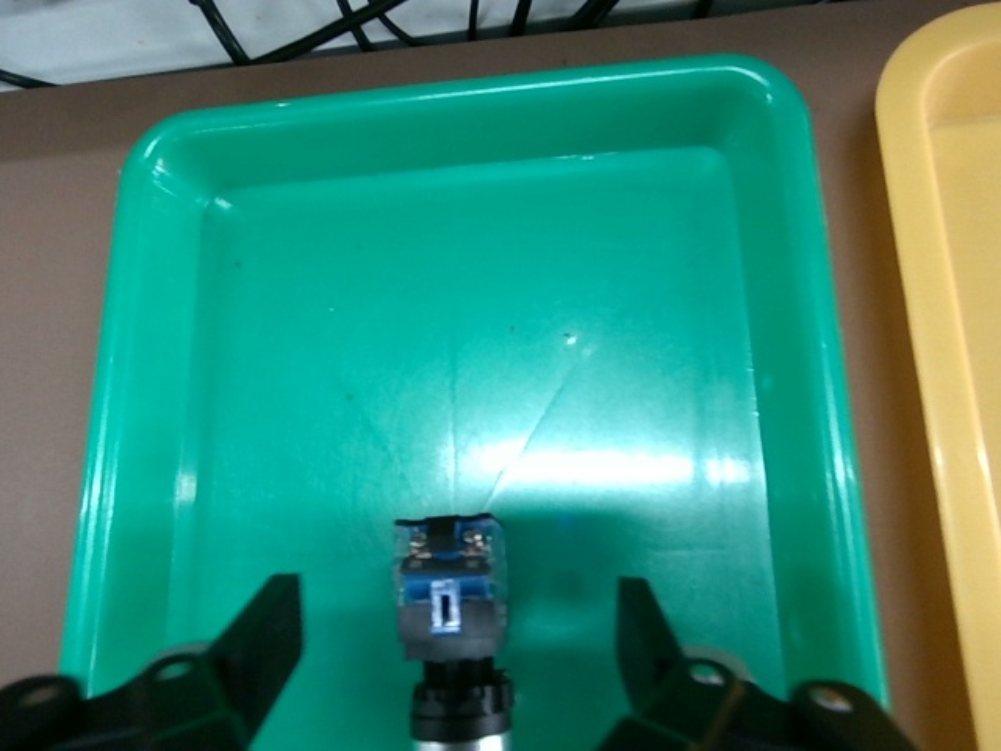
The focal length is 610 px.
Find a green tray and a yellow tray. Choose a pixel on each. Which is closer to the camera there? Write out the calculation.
Green tray: pixel (534, 301), depth ≈ 22.6 cm
Yellow tray: pixel (940, 86), depth ≈ 20.5 cm
Comparison: 20.5 < 22.6
Closer to the camera: yellow tray
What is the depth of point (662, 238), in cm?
22.5
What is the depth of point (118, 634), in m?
0.204
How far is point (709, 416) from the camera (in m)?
0.209
